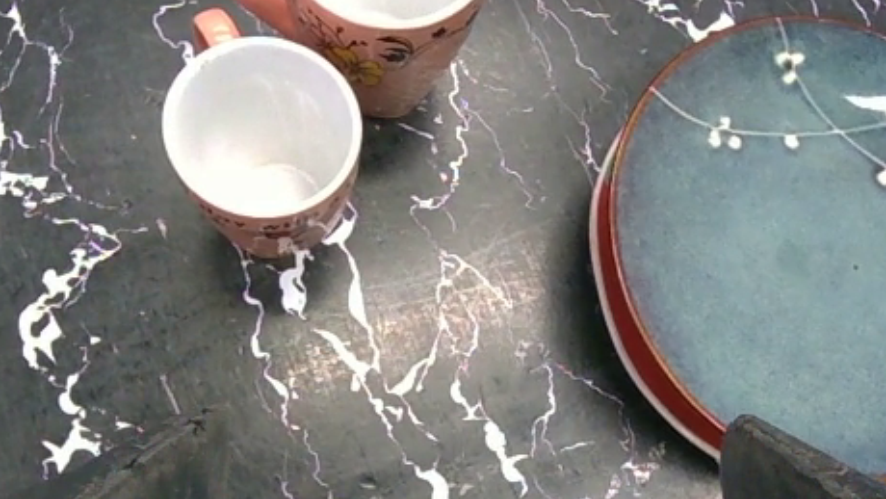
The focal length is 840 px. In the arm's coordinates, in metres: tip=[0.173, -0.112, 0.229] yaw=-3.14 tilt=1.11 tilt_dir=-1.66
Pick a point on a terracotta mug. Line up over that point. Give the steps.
Terracotta mug: at (262, 122)
Where the gripper would land: (385, 481)
Gap right in the image ≈ -0.054 m
Gap up in the image ≈ 0.130 m
Image right, in the arm's axes = (cos(yaw), sin(yaw)) = (cos(-3.14), sin(-3.14)) = (-1.000, -0.002)
Image up, in the arm's axes = (-sin(yaw), cos(yaw)) = (0.002, -1.000)
Move = gap right × image right + gap up × image up = -0.054 × (-1.000, -0.002) + 0.130 × (0.002, -1.000) = (0.054, -0.130) m
Target = tip + move = (0.173, -0.112) + (0.054, -0.130) = (0.227, -0.242) m
Length of the move = √(0.054² + (-0.130)²) = 0.141 m
Lined up before the move (within 0.02 m)? 0.141 ≥ 0.02, so no
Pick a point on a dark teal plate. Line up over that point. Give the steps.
Dark teal plate: at (836, 270)
Where the gripper would land: (385, 481)
Gap right in the image ≈ 0.199 m
Gap up in the image ≈ 0.095 m
Image right, in the arm's axes = (cos(yaw), sin(yaw)) = (cos(-3.14), sin(-3.14)) = (-1.000, -0.002)
Image up, in the arm's axes = (-sin(yaw), cos(yaw)) = (0.002, -1.000)
Move = gap right × image right + gap up × image up = 0.199 × (-1.000, -0.002) + 0.095 × (0.002, -1.000) = (-0.199, -0.095) m
Target = tip + move = (0.173, -0.112) + (-0.199, -0.095) = (-0.026, -0.207) m
Length of the move = √((-0.199)² + (-0.095)²) = 0.221 m
Lined up before the move (within 0.02 m)? 0.221 ≥ 0.02, so no
